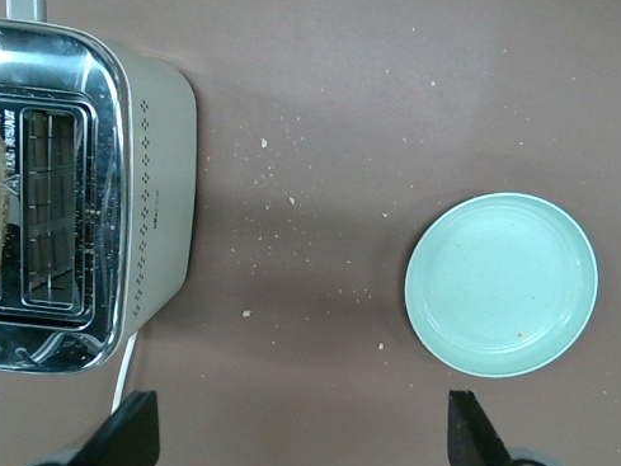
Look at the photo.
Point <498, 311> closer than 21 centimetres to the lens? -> no
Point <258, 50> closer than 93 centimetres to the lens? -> yes
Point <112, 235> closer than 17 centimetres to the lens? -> no
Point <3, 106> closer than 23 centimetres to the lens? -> no
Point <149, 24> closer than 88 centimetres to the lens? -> yes
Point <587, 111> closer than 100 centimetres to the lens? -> yes
